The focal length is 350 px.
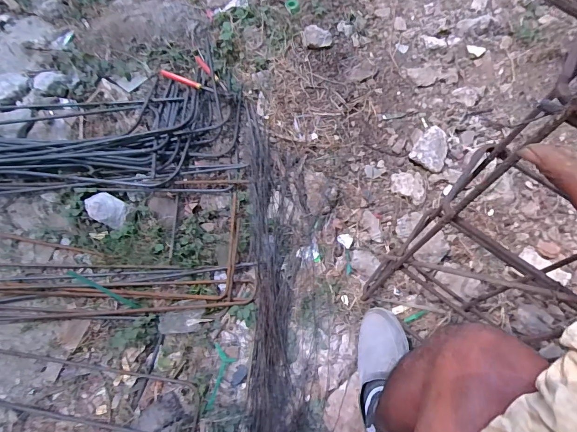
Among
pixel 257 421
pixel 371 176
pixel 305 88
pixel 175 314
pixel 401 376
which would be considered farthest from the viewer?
pixel 305 88

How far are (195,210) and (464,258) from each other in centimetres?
65.0

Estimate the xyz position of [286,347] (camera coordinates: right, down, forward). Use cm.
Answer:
(-0.4, 28.7, 77.0)

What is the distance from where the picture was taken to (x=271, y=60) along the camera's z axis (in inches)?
41.26

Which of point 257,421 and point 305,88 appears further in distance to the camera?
point 305,88

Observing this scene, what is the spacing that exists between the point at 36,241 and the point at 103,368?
14.23 inches

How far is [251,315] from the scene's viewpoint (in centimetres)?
78.3

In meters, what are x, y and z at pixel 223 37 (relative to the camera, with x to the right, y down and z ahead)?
(-0.190, -0.521, 1.036)

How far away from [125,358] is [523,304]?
0.88 meters

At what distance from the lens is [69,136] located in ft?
3.19

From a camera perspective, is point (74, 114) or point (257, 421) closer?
point (257, 421)

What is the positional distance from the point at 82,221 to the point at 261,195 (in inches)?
17.19

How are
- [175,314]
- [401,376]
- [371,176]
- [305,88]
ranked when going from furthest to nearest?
[305,88] → [371,176] → [175,314] → [401,376]

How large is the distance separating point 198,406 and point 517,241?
81.0 cm

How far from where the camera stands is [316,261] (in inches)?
32.83

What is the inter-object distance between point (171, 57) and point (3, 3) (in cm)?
72.0

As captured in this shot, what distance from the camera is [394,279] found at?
0.84 metres

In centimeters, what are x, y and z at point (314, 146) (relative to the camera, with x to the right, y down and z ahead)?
(6.9, -18.5, 94.2)

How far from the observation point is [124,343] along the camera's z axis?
0.78 metres

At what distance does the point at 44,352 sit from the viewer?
30.41 inches

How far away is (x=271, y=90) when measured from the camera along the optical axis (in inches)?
39.76

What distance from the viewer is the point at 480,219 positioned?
856 millimetres

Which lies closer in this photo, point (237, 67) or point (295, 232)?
point (295, 232)
